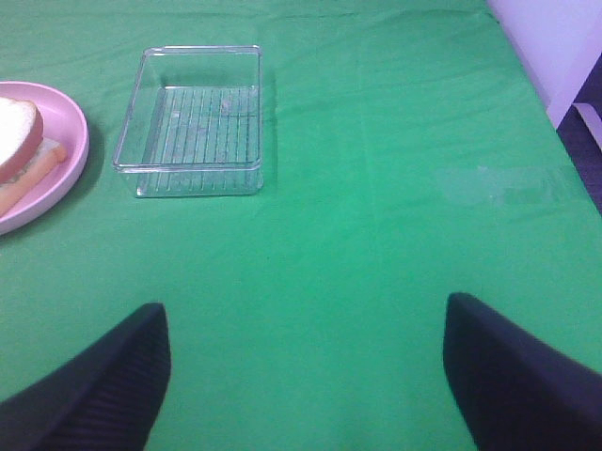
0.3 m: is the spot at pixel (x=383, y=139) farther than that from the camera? Yes
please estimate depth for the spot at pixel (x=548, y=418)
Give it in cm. 7.6
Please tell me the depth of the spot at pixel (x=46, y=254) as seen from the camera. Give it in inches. 16.2
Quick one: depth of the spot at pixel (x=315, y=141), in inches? 20.0
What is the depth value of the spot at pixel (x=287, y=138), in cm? 51.0
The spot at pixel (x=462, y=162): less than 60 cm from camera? Yes
